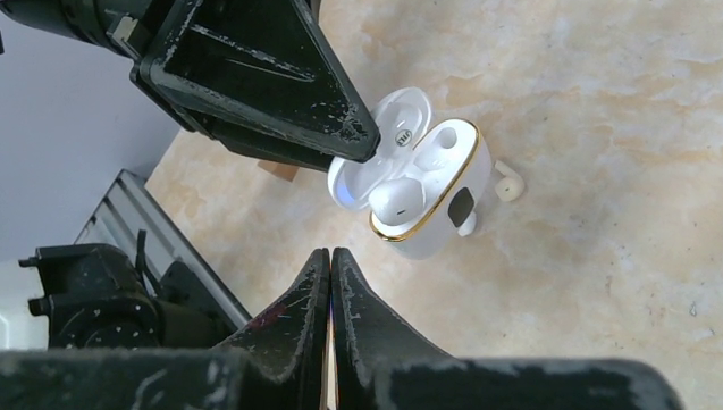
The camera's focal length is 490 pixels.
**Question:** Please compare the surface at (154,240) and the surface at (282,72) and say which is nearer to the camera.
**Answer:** surface at (282,72)

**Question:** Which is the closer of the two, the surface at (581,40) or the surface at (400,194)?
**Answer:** surface at (400,194)

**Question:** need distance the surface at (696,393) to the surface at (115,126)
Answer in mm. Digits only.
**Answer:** 608

